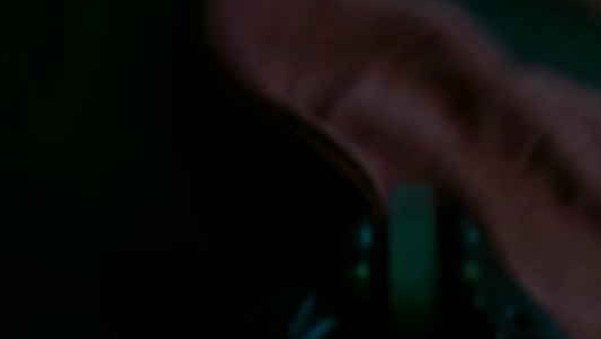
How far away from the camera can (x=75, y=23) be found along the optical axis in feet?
0.367

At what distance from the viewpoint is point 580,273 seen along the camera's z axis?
142mm

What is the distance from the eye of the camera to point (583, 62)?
160mm

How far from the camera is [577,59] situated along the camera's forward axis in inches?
6.29

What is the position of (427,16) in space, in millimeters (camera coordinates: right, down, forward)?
(29, -34, 140)

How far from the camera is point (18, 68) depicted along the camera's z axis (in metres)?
0.108

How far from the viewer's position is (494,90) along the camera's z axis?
14.6 centimetres

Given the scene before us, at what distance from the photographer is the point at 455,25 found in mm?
142

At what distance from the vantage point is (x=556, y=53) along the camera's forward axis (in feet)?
0.515

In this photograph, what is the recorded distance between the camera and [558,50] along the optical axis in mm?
157
